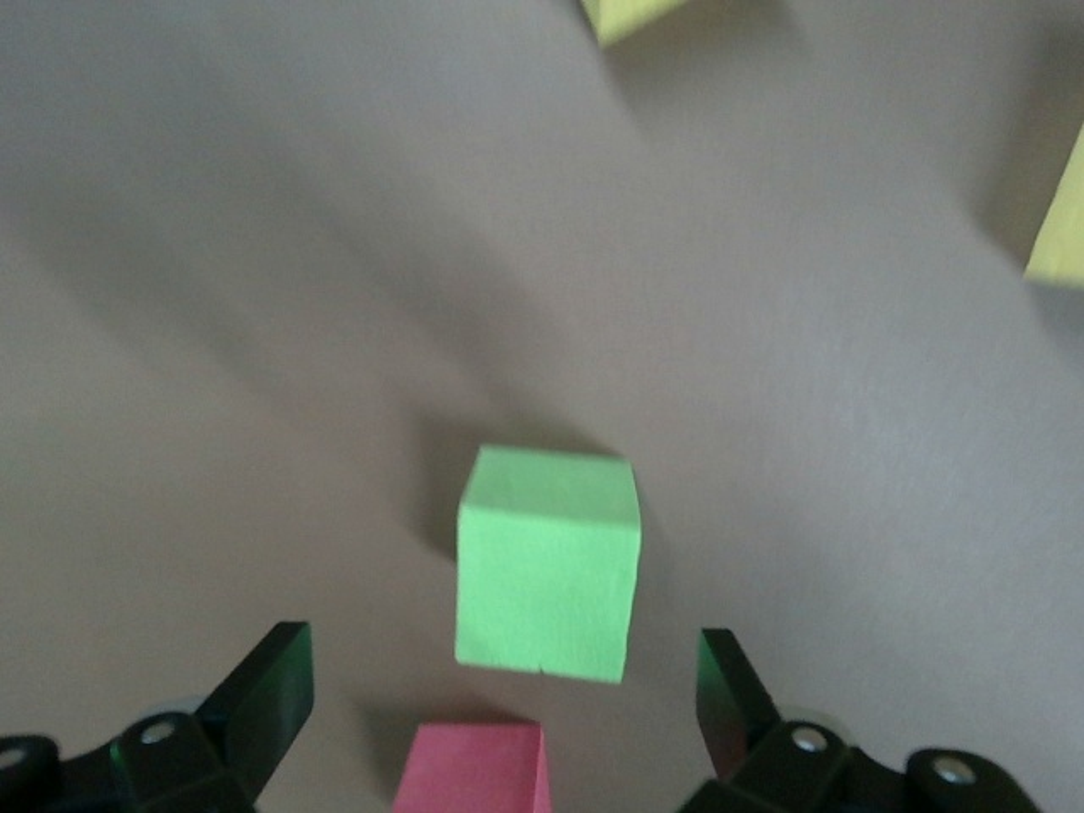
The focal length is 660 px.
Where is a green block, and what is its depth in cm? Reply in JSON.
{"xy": [547, 517], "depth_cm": 21.1}
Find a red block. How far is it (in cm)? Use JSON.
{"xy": [464, 769], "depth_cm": 28.6}
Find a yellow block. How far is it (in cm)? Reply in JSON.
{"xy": [1056, 263], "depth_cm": 22.6}
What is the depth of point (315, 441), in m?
0.271
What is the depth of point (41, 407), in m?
0.276
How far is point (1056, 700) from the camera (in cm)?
28.2
